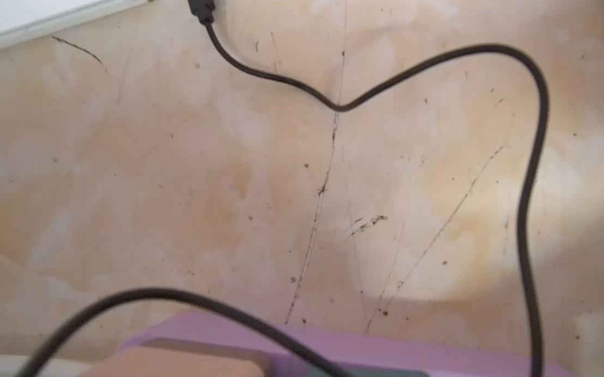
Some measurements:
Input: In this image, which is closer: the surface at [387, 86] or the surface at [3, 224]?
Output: surface at [387, 86]
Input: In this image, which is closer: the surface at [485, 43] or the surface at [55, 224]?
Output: surface at [485, 43]
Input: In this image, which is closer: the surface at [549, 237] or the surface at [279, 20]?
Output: surface at [549, 237]
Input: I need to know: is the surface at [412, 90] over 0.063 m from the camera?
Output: Yes.
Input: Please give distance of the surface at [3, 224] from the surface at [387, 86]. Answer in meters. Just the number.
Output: 0.164
